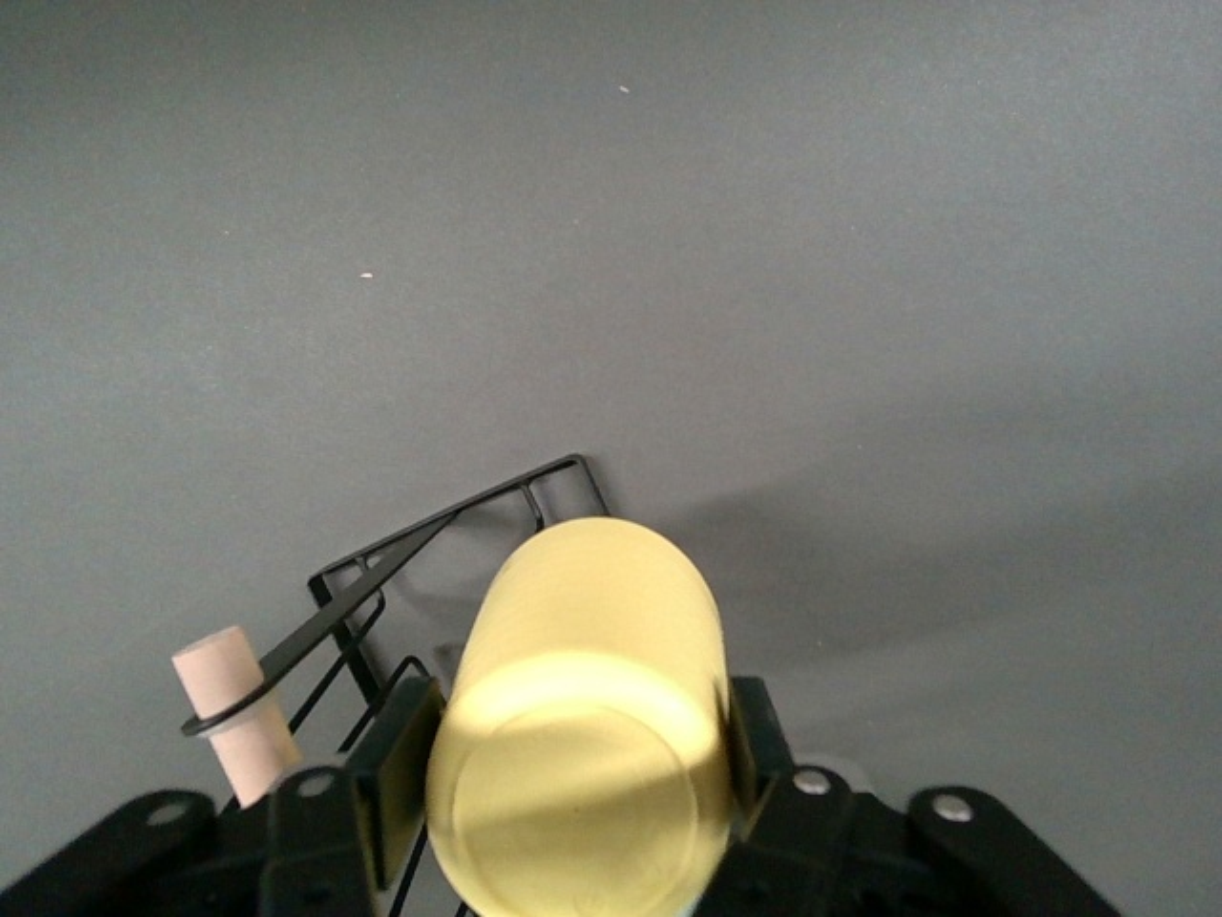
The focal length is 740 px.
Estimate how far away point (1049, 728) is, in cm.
33.0
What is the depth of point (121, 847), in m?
0.098
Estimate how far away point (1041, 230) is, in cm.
30.2
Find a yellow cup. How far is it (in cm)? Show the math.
Pixel: (579, 772)
Opposite edges: (443, 717), (724, 717)
Apparent size = 724 - 443 = 281 px
Actual size ~ 5.1 cm
Depth = focal length * actual size / apparent size = 740 * 5.1 / 281 = 13.4 cm
